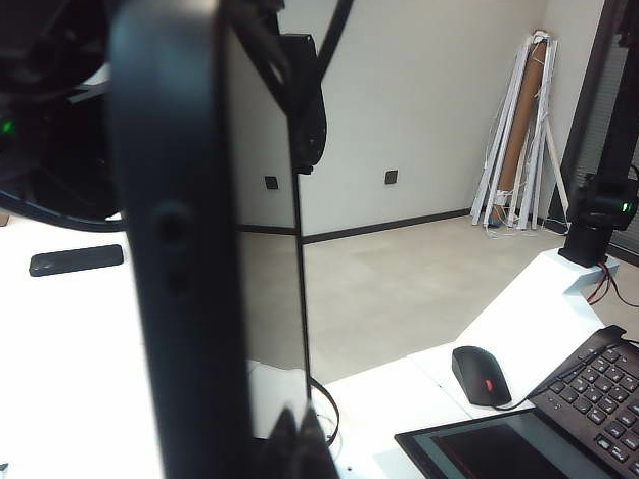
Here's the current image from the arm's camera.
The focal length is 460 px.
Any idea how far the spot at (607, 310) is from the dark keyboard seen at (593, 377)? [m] 2.38 metres or so.
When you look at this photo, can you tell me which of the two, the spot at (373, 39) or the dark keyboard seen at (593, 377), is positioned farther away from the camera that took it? Probably the spot at (373, 39).
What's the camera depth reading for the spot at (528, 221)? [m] The camera is 3.70 metres from the spot at (528, 221).
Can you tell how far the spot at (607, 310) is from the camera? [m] Looks like 2.62 metres.
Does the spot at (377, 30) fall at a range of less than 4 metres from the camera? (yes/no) Yes
